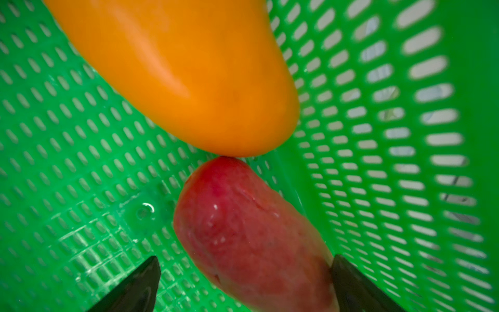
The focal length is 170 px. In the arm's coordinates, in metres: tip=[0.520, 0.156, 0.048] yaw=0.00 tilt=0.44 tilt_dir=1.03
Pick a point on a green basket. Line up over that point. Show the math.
Green basket: pixel (385, 166)
Where the gripper would land: (245, 263)
Error right in the image ≈ 0.055 m
Error up in the image ≈ 0.052 m
Image right, in the arm's axes = (cos(yaw), sin(yaw)) = (cos(0.00), sin(0.00)) = (1.000, 0.000)
Image up, in the arm's axes = (-sin(yaw), cos(yaw)) = (0.000, 1.000)
Move = error right * image right + error up * image up = 0.055 * (1.000, 0.000) + 0.052 * (0.000, 1.000) = (0.055, 0.052) m
Target = tip + move = (0.520, 0.156) + (0.055, 0.052) = (0.575, 0.208) m
Length of the move = sqrt(0.055^2 + 0.052^2) = 0.076 m
Already lined up (within 0.02 m)? 0.076 >= 0.02, so no
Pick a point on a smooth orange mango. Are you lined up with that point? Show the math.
Smooth orange mango: pixel (191, 59)
Where the gripper would land: (245, 263)
Error right in the image ≈ -0.026 m
Error up in the image ≈ 0.086 m
Image right, in the arm's axes = (cos(yaw), sin(yaw)) = (cos(0.00), sin(0.00)) = (1.000, 0.000)
Image up, in the arm's axes = (-sin(yaw), cos(yaw)) = (0.000, 1.000)
Move = error right * image right + error up * image up = -0.026 * (1.000, 0.000) + 0.086 * (0.000, 1.000) = (-0.026, 0.086) m
Target = tip + move = (0.520, 0.156) + (-0.026, 0.086) = (0.494, 0.242) m
Length of the move = sqrt((-0.026)^2 + 0.086^2) = 0.090 m
Lined up (within 0.02 m)? 0.090 >= 0.02, so no
